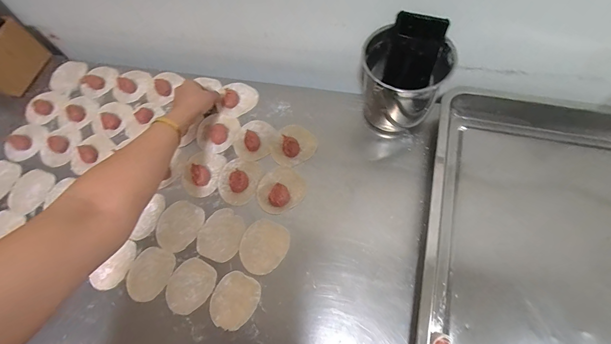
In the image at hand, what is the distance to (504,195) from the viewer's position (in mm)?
830

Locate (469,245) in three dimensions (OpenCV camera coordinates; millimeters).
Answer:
(501, 225, 908)

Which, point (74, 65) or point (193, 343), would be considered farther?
point (74, 65)

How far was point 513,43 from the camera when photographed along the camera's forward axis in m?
0.483

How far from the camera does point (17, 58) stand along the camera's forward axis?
99.0cm

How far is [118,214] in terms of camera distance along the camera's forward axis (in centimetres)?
32.0

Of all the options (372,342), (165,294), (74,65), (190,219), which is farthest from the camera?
(74,65)

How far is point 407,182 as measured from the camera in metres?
0.495

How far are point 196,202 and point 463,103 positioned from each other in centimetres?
48.9

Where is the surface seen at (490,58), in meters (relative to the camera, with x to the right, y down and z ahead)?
(0.313, -0.193, 0.504)

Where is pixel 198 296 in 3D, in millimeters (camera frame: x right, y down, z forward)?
(-164, 191, 456)

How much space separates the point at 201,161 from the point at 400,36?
1.311ft

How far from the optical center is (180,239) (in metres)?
0.494

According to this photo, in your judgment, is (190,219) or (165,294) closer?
(165,294)

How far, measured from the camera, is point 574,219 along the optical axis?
0.730 metres

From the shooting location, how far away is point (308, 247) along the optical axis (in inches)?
18.45

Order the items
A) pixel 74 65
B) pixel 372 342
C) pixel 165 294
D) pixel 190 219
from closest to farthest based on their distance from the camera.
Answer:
pixel 372 342 → pixel 165 294 → pixel 190 219 → pixel 74 65

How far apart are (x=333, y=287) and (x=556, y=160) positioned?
66.9 cm

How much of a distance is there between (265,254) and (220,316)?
10.9 centimetres

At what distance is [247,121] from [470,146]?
2.035 feet

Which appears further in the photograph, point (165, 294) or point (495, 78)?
point (495, 78)

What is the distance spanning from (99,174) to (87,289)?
0.258 metres

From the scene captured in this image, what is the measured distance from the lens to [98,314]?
0.458m
